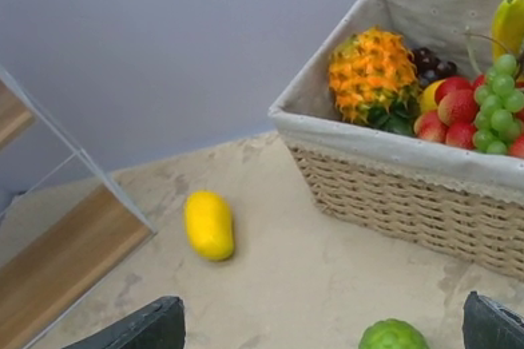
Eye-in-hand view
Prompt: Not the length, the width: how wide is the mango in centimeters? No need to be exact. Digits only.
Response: 6

